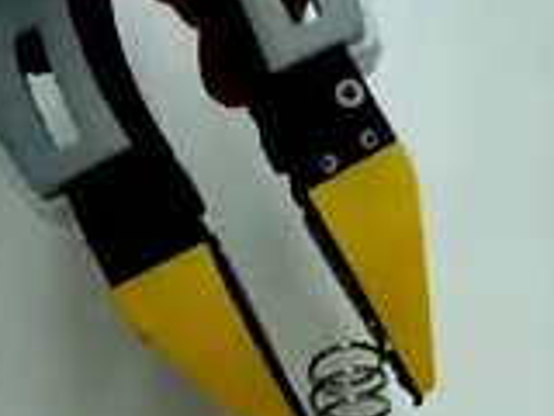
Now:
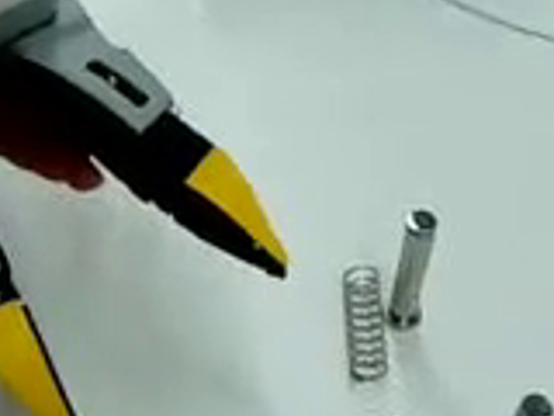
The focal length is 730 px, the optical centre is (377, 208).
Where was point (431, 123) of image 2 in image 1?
out of view
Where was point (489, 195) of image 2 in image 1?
out of view
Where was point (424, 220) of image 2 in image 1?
out of view
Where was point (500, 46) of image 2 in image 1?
out of view
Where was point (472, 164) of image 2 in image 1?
out of view
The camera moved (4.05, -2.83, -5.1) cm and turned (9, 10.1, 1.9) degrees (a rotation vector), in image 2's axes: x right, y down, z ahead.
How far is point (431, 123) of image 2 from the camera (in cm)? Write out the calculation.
Same point in image 1: out of view, so can't triangulate
Depth ≈ 41.1 cm
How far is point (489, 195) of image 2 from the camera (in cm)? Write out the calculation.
Same point in image 1: out of view, so can't triangulate
Depth ≈ 37.3 cm
